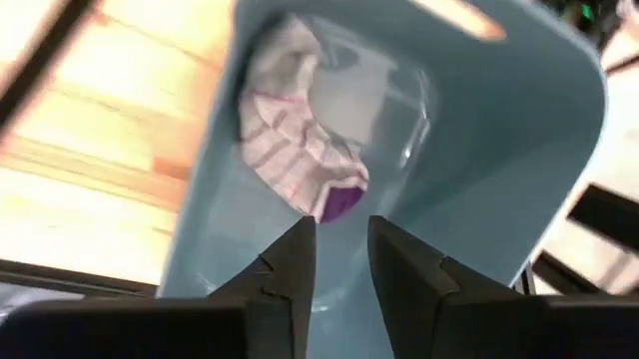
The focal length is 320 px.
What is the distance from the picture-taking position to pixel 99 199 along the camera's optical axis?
0.23 metres

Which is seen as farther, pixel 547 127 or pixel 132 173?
pixel 132 173

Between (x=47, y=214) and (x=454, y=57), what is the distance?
29.1 centimetres

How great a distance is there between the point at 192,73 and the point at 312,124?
86 mm

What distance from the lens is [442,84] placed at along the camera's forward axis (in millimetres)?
240

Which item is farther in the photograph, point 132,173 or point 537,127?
point 132,173

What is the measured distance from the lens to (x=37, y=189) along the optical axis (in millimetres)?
214

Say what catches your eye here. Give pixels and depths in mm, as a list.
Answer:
- blue-grey container (519, 160): 193 mm

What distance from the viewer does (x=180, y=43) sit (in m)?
0.20

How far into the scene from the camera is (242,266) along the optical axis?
278 mm

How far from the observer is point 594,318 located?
1.36 inches

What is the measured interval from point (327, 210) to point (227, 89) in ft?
0.37

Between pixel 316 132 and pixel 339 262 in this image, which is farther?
pixel 339 262

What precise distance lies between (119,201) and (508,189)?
25.9cm

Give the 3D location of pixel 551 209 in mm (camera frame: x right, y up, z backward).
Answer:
(125, -15, -171)

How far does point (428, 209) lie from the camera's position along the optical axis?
248 millimetres

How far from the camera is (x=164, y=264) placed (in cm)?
25.7

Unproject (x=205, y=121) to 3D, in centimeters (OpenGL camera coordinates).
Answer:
(-7.6, 4.1, -22.0)
